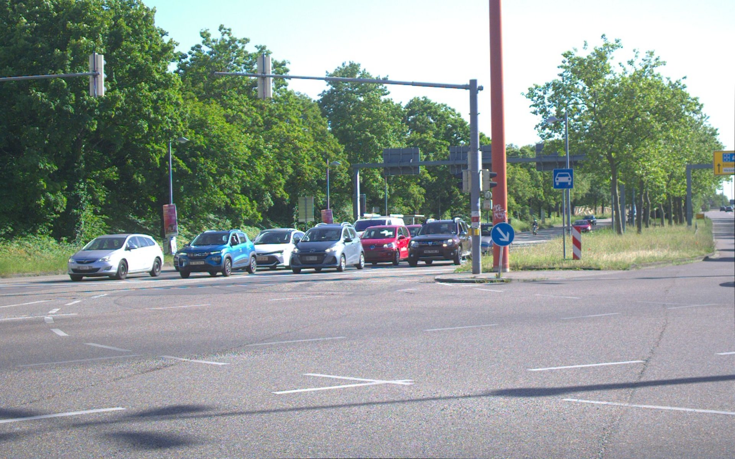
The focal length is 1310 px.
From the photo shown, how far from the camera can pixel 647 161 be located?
68.8 m

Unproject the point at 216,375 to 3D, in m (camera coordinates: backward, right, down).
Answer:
(-12.47, -1.41, 1.42)

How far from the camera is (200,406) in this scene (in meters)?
10.4

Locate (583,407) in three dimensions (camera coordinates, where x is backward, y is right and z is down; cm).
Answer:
(-1036, 173, 143)

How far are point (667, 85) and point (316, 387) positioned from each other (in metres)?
61.2

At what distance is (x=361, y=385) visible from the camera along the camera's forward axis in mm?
11731

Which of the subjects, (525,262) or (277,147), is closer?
(525,262)

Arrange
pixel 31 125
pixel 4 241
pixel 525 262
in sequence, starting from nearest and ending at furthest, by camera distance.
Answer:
pixel 525 262 < pixel 4 241 < pixel 31 125

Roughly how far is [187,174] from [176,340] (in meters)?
51.4

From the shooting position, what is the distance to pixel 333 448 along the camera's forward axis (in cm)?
855

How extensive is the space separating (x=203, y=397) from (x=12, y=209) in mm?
48628

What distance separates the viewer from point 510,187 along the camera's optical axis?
37438 millimetres

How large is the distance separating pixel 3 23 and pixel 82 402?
53.7 m

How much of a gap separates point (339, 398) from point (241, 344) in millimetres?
4880

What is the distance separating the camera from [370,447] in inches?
337

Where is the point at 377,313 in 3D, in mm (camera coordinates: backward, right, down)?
(-20907, 194, 1400)

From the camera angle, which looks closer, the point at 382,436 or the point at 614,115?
the point at 382,436

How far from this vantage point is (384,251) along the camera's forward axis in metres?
47.4

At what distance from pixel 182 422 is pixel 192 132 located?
53.5 metres

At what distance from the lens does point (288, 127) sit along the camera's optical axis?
3068 inches

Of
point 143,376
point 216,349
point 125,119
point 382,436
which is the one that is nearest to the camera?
point 382,436

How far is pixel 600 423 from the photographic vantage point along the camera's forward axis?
9503 mm

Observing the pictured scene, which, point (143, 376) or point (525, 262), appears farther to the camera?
point (525, 262)
